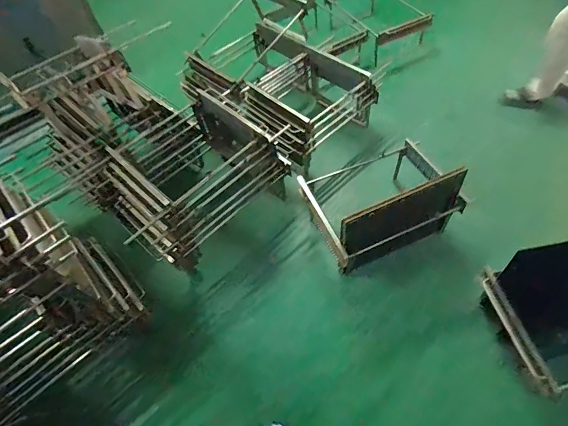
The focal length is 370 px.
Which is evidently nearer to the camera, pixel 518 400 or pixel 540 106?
pixel 518 400

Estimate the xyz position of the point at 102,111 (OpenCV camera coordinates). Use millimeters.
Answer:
(-857, -482, 1821)

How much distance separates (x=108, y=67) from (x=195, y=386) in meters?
1.306

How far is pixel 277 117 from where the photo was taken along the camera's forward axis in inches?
84.05

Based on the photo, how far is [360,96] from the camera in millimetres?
1913

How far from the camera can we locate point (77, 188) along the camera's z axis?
1.625m

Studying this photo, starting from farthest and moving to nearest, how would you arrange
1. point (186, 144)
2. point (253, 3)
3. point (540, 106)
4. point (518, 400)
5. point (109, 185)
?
point (253, 3) > point (540, 106) > point (186, 144) > point (109, 185) > point (518, 400)

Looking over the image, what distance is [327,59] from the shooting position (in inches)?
91.12

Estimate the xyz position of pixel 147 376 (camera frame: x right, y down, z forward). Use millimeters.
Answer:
(-538, 650, 1515)

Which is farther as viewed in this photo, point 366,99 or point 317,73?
point 317,73

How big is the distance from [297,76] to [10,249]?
65.97 inches

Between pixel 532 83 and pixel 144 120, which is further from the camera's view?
pixel 532 83

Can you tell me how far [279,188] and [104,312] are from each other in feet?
3.083

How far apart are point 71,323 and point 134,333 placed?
1.268 feet

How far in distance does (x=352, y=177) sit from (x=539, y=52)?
4.145ft

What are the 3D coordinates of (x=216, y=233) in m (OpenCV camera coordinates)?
(-0.310, 0.096, 1.739)

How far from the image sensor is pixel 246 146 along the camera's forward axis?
148.8 cm

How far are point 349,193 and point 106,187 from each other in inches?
45.46

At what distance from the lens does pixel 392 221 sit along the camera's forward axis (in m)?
1.591

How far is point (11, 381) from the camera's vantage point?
3.953 feet

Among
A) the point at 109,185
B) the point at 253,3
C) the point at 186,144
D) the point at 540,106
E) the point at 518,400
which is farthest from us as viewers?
the point at 253,3

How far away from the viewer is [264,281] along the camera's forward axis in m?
1.687

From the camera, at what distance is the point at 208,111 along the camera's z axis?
176.2 cm
